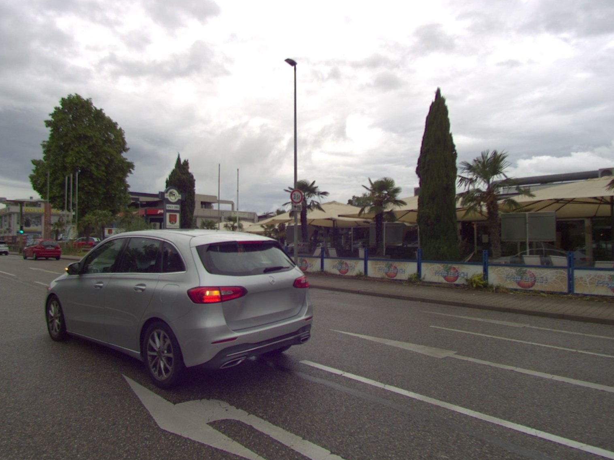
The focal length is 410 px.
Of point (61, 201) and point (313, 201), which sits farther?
point (61, 201)

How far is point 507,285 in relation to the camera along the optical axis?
38.7ft

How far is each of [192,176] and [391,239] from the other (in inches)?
689

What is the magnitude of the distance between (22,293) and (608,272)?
585 inches

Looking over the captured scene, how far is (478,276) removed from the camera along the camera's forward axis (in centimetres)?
1222

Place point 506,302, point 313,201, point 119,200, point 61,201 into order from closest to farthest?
point 506,302, point 313,201, point 61,201, point 119,200

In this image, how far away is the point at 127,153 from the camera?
163 feet

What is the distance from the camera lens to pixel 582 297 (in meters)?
10.5

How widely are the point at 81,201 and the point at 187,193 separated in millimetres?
23046

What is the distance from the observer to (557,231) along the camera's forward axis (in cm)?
1335

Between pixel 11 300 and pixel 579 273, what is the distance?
13.9 metres

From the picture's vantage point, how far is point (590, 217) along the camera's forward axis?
20.4 meters

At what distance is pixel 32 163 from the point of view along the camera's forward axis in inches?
1829

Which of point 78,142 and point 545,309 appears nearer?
point 545,309

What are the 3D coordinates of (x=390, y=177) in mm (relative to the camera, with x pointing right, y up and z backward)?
(3092, 1936, -15481)

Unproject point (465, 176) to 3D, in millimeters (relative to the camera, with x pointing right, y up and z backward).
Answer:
(5033, 1681, -13470)

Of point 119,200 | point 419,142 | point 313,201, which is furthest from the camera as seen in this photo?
point 119,200

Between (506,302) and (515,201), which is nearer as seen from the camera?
(506,302)

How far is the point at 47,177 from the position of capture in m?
45.9

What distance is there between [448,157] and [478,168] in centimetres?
185

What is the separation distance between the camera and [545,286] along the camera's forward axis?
11.3m

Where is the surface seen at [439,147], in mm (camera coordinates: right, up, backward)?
(4648, 2845, -14776)

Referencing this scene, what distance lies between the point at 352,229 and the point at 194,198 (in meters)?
13.1
